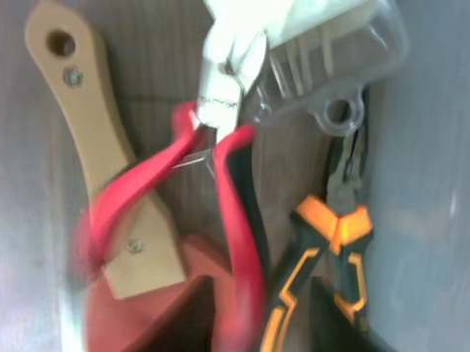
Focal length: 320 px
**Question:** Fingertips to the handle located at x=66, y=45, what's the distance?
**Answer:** about 13.1 centimetres

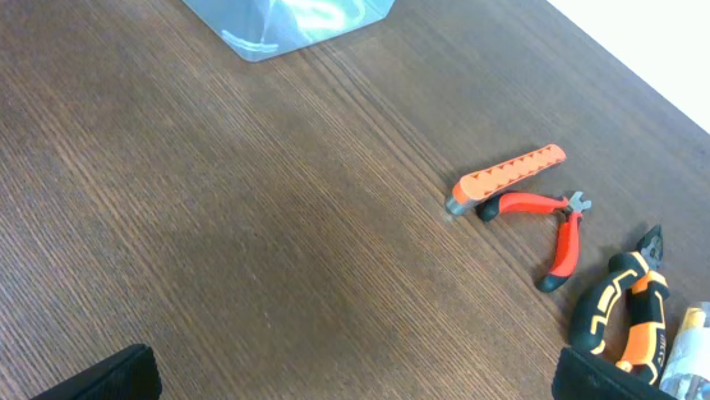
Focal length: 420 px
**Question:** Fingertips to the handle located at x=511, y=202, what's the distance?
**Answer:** about 22.4 centimetres

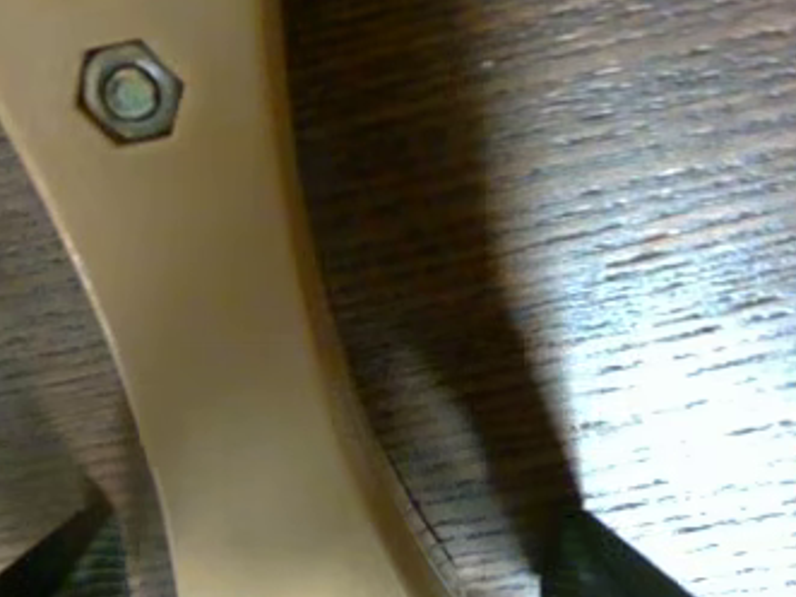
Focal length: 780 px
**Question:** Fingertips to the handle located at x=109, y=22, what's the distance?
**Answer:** about 6.8 centimetres

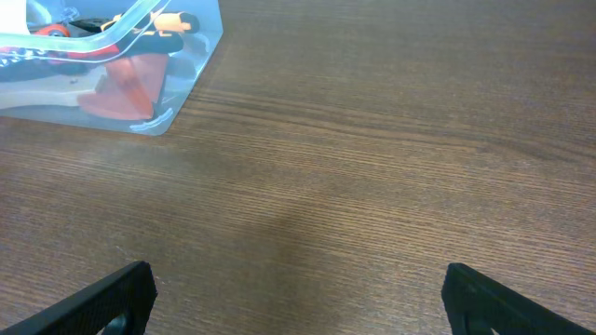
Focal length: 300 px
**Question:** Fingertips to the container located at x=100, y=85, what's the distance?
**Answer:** about 26.3 centimetres

